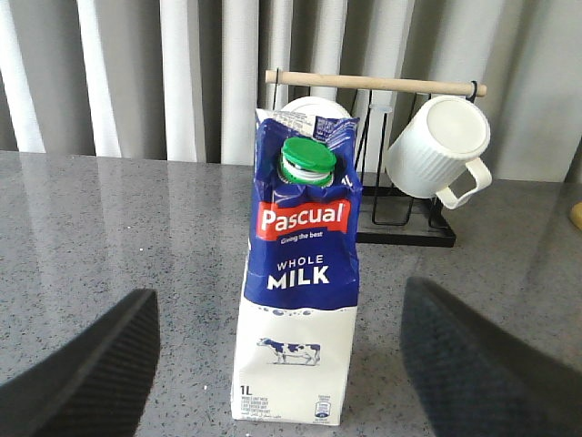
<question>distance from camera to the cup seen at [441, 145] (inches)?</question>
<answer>17.3 inches</answer>
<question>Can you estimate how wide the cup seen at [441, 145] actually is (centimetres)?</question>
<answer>9.8 centimetres</answer>
